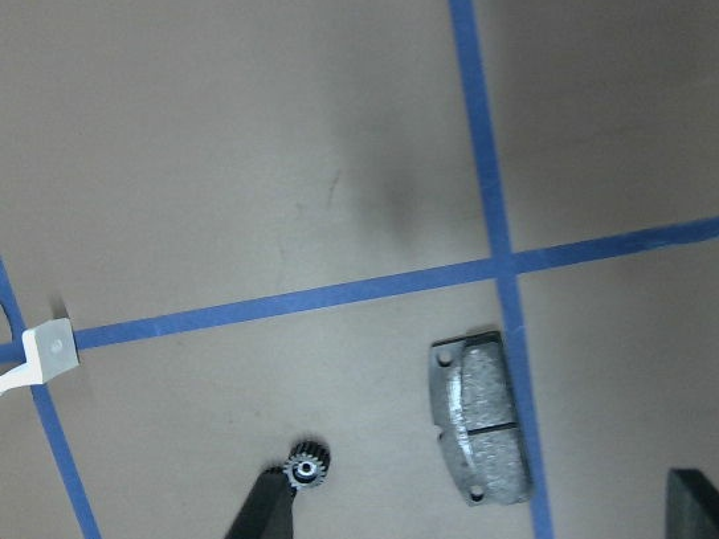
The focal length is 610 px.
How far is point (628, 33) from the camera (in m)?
0.256
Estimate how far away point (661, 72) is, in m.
0.260
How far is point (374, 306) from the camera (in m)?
0.293
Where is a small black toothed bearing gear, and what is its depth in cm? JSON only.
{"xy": [307, 466], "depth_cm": 31.1}
